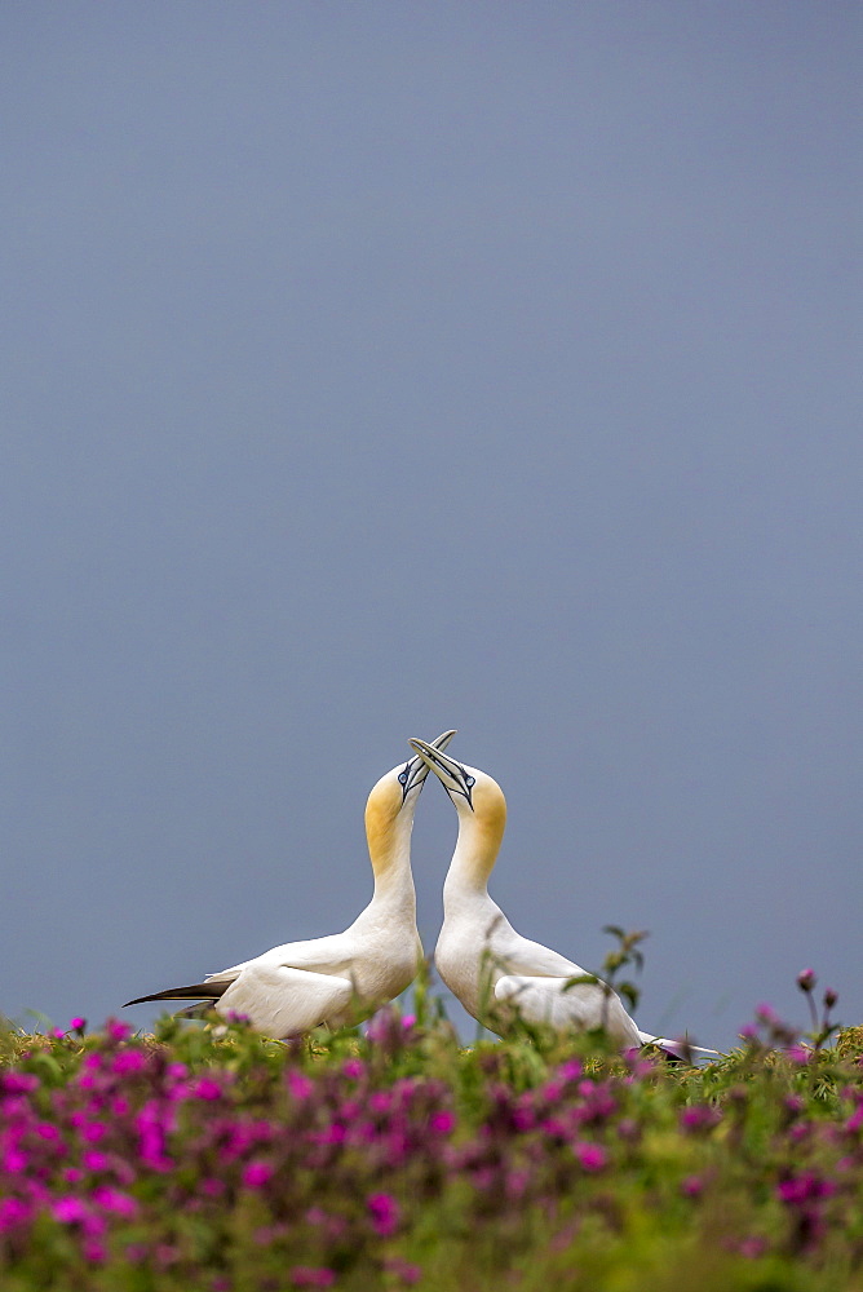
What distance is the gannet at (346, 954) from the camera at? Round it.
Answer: The gannet at (346, 954) sits about 3.6 meters away.
